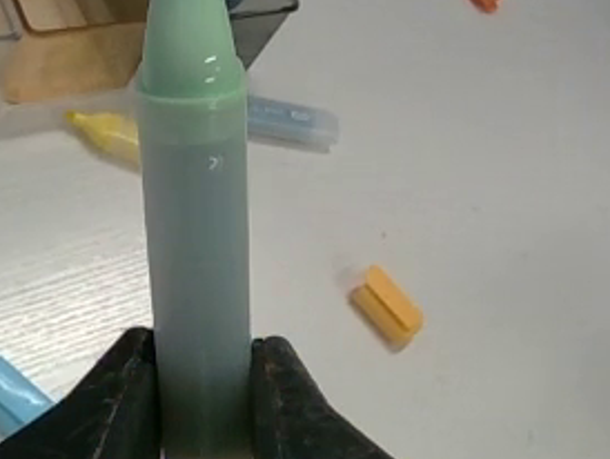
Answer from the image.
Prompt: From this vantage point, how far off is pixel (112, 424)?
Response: Roughly 99 mm.

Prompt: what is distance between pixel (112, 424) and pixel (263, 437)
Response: roughly 18 mm

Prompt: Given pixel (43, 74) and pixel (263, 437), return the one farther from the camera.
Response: My answer is pixel (43, 74).

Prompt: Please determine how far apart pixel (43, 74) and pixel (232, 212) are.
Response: It's about 351 mm.

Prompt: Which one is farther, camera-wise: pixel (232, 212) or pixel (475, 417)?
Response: Pixel (475, 417) is the more distant one.

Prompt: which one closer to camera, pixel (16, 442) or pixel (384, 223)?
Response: It's pixel (16, 442).

